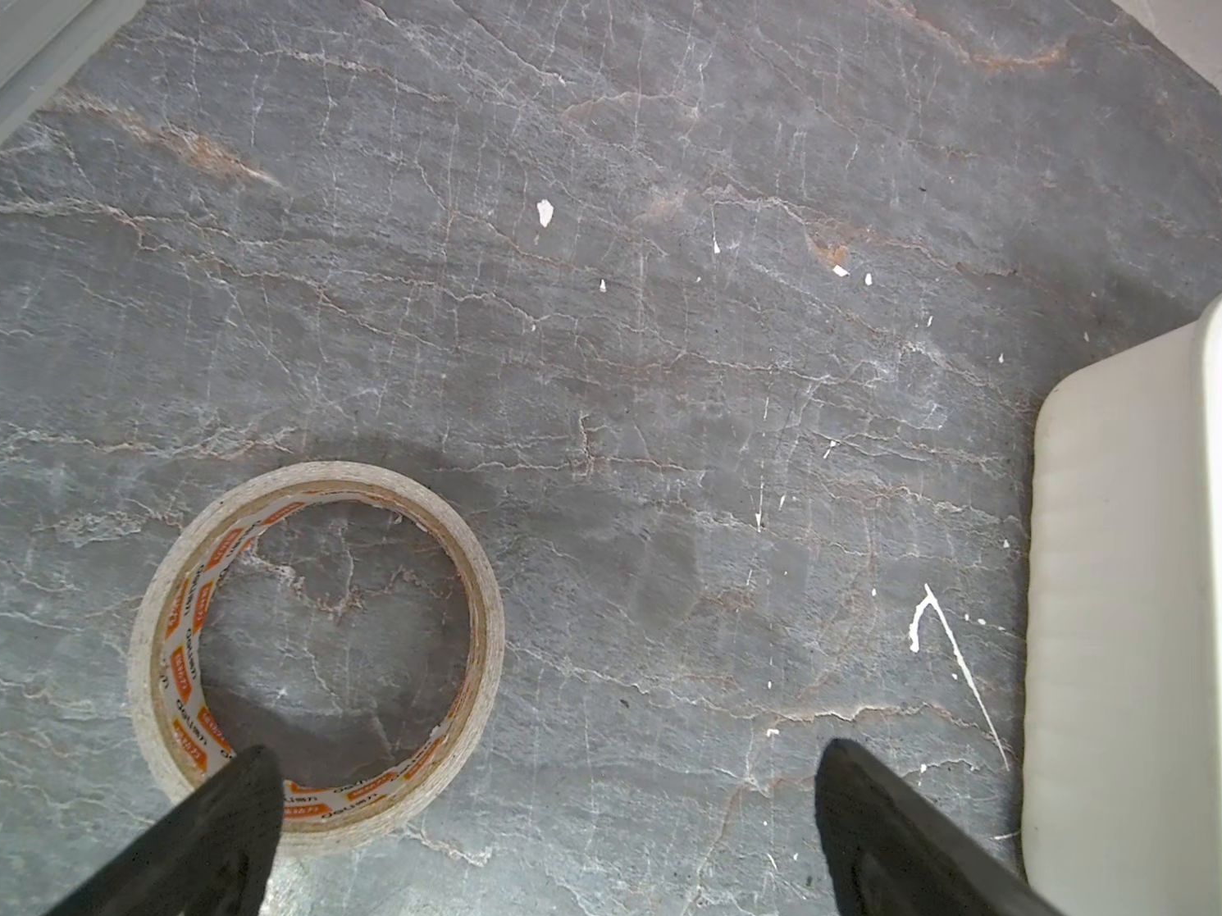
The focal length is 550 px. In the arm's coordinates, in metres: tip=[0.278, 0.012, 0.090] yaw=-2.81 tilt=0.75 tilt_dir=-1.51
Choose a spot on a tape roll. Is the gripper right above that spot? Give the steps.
Tape roll: pixel (149, 656)
Where the gripper would land: (488, 719)
Offset right in the picture ≈ -0.086 m
Offset up in the picture ≈ 0.019 m
Picture right, in the arm's axes = (cos(yaw), sin(yaw)) = (cos(-2.81), sin(-2.81)) = (-0.946, -0.326)
Picture up, in the arm's axes = (-sin(yaw), cos(yaw)) = (0.326, -0.946)
Move = offset right × picture right + offset up × picture up = -0.086 × (-0.946, -0.326) + 0.019 × (0.326, -0.946) = (0.088, 0.010) m
New position = tip + move = (0.278, 0.012) + (0.088, 0.010) = (0.366, 0.022) m
Distance to move = √(0.088² + 0.010²) = 0.089 m
Lined up (within 0.02 m)? 0.089 ≥ 0.02, so no
